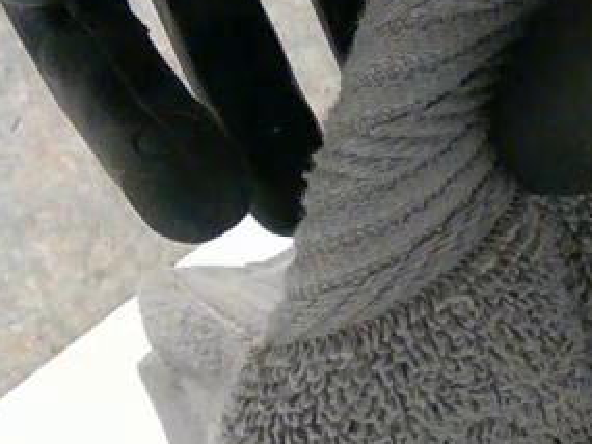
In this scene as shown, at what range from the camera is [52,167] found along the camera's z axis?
636mm

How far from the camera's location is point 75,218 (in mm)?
643

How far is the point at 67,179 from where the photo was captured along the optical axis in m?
0.639

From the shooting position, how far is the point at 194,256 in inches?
25.20

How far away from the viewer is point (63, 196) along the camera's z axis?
2.099 feet

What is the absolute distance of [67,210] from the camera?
2.106 ft

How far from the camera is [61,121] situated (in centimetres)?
63.3

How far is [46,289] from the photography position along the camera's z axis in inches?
25.44
